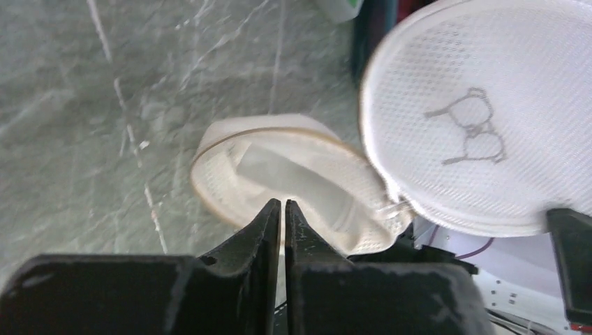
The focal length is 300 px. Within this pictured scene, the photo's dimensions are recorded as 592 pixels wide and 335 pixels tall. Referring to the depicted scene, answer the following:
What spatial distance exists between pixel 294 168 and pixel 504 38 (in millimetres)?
169

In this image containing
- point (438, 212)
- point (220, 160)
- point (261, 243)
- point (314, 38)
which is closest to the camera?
point (261, 243)

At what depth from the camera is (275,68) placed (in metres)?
0.378

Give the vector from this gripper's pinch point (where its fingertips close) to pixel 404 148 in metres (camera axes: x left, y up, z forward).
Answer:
(-0.083, 0.032, 0.061)

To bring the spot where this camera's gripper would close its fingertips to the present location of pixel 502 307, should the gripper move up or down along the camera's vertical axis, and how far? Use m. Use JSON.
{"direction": "down", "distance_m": 0.188}

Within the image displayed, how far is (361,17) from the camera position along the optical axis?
46.5 centimetres

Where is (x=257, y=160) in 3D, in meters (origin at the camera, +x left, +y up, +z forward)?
(0.033, 0.008, 0.266)

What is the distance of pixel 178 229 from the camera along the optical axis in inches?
12.37

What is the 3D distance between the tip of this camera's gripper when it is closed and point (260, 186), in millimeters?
133

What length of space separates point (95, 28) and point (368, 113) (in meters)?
0.239

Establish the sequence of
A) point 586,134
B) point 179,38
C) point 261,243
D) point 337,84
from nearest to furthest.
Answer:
point 261,243 → point 586,134 → point 179,38 → point 337,84

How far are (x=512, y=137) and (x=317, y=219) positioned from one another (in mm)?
160

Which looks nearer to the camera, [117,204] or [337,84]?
[117,204]

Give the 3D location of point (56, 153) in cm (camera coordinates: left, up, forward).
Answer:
(19.4, 1.3, 24.3)

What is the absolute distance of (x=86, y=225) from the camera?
0.856 feet

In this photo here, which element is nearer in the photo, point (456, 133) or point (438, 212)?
point (456, 133)

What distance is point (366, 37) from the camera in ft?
1.496

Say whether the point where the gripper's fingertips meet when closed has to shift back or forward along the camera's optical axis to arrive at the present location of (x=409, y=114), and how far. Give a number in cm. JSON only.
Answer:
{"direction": "forward", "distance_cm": 4.5}

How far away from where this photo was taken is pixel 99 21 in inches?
10.02

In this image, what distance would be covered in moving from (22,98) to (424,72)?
0.288 metres

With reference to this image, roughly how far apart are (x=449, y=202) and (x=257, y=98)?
0.242 meters

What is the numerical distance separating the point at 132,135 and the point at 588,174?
0.336m

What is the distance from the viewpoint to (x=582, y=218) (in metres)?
0.173

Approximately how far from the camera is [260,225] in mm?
105

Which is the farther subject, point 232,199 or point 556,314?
point 556,314

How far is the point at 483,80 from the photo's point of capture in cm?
16.7

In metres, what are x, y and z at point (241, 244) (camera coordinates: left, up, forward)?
(0.016, -0.022, 0.088)
